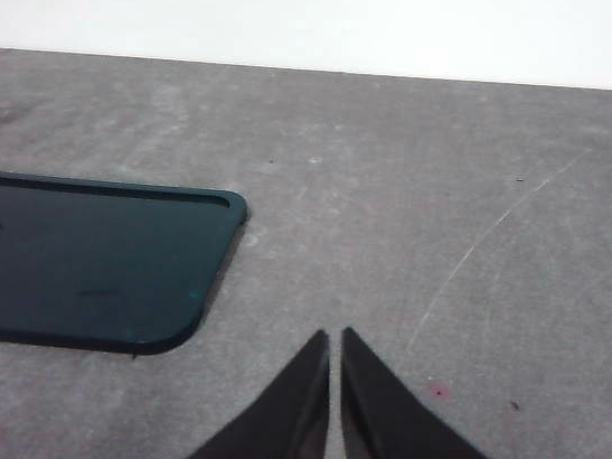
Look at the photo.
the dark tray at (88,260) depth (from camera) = 33cm
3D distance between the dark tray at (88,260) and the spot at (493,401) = 26cm
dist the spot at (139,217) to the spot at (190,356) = 14cm
